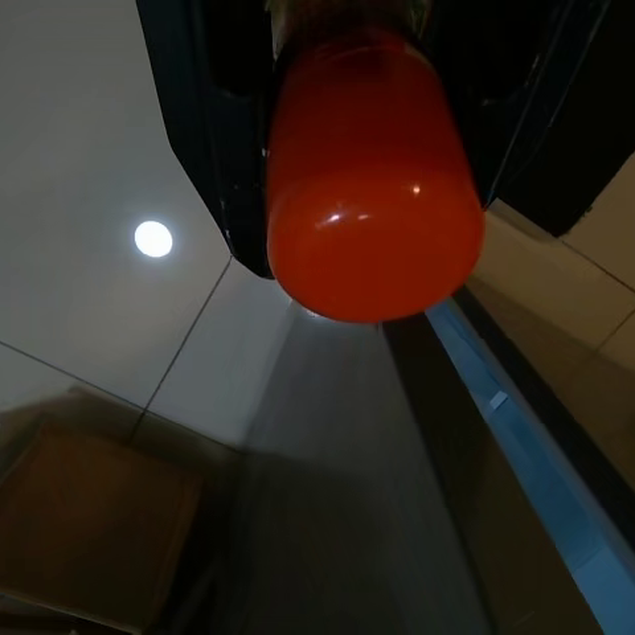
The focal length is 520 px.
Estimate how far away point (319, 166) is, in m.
0.060
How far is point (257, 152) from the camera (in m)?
0.069
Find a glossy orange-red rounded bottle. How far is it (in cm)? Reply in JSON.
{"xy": [373, 173], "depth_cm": 5.7}
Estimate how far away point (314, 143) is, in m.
0.062
